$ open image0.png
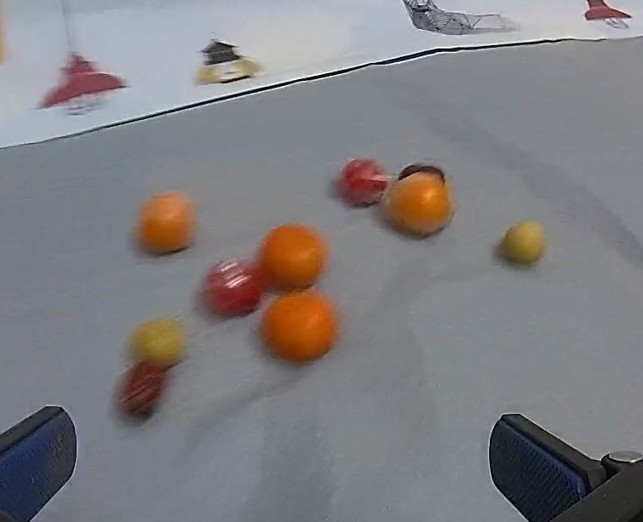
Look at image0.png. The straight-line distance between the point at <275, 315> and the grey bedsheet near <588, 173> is 26.5 cm.
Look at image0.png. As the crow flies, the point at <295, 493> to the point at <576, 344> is 16.6 cm.
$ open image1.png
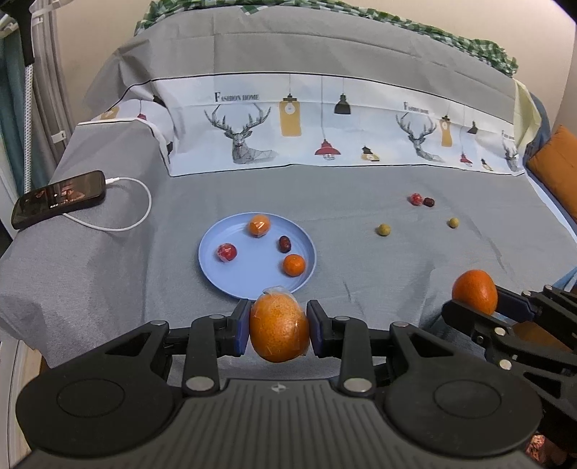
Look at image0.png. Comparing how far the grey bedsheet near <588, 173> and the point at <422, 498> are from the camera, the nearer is the point at <422, 498>.
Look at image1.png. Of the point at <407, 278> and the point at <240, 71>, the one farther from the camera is the point at <240, 71>.
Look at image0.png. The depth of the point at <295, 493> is 25.5 cm.
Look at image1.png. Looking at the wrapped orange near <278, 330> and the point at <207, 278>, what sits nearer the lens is the wrapped orange near <278, 330>.
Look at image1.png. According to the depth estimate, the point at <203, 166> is 65.8 cm from the camera.
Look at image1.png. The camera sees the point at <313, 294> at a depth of 41.8 cm.
